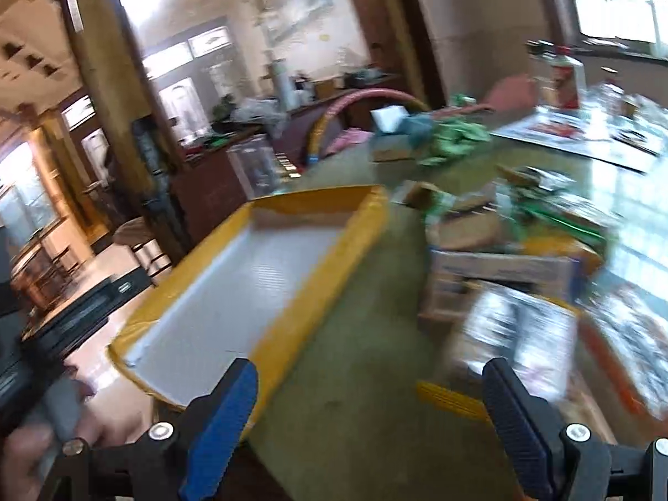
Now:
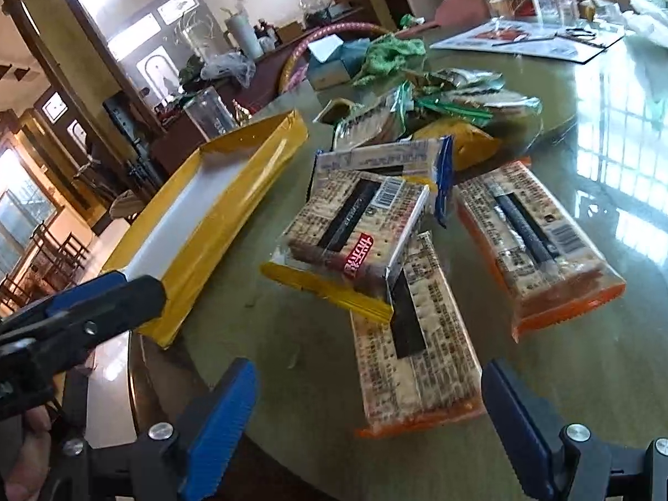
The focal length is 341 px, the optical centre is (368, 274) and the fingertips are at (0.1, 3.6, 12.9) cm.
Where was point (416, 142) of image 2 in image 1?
[548, 260]
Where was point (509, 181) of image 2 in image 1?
[626, 307]
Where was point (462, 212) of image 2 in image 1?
[589, 335]
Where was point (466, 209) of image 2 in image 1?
[598, 334]
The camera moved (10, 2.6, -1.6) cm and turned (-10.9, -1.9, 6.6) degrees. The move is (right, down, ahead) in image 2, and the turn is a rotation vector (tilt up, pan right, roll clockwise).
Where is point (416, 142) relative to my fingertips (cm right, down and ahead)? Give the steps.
In image 1: (548, 260)
Lens distortion: too large to triangulate
Estimated depth ≈ 22.5 cm
Right of the camera ≈ 3.4 cm
Down from the camera ≈ -9.3 cm
From the fingertips = (right, down, depth) - fingertips = (3.4, -9.3, 22.5) - (0.1, 3.6, 12.9) = (3.3, -12.9, 9.6) cm
Is that point where the fingertips would close? no
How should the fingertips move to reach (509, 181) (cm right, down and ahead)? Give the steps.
In image 1: (626, 307)
Lens distortion: too large to triangulate
Estimated depth ≈ 19.9 cm
Right of the camera ≈ 9.1 cm
Down from the camera ≈ -6.0 cm
From the fingertips = (right, down, depth) - fingertips = (9.1, -6.0, 19.9) - (0.1, 3.6, 12.9) = (9.0, -9.6, 7.0) cm
Is that point where the fingertips would close? no
